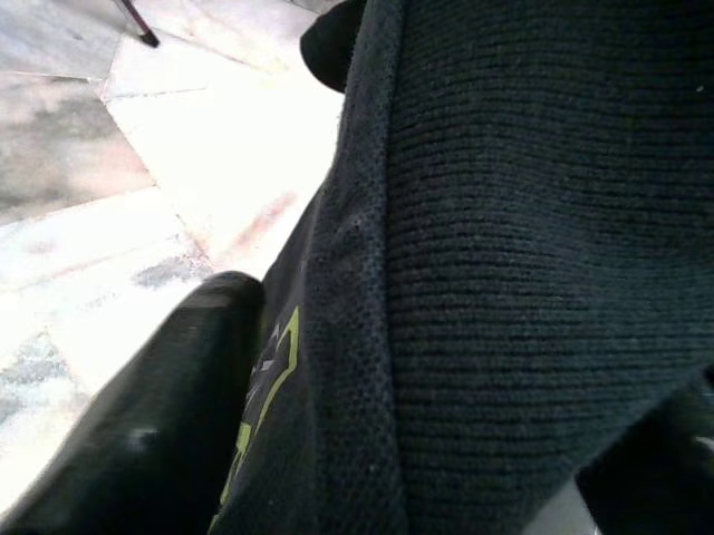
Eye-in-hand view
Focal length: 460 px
Report the point-to-point distance between the spot at (183, 221) and the spot at (187, 214). I need it in cm. Answer: 1.7 centimetres
please estimate depth for the spot at (249, 178)
I need it in cm. Answer: 94.9 centimetres
If you stretched a string from the spot at (249, 178) straight to the spot at (142, 298), how long would it be, in cm? Answer: 32.3 centimetres
Say the depth of the spot at (183, 221). I need it in cm. Answer: 87.2 centimetres
How far does the camera sit from the spot at (142, 298), in cm? Answer: 79.7 centimetres
Distance of the spot at (45, 79) from camera < 200 centimetres? Reply YES or NO. Answer: YES
How far does the camera sit from the spot at (121, 254), in cm? Answer: 81.5 centimetres
Find the distance between the spot at (45, 79) and the spot at (190, 73). I need it in cm. Answer: 27.9 centimetres
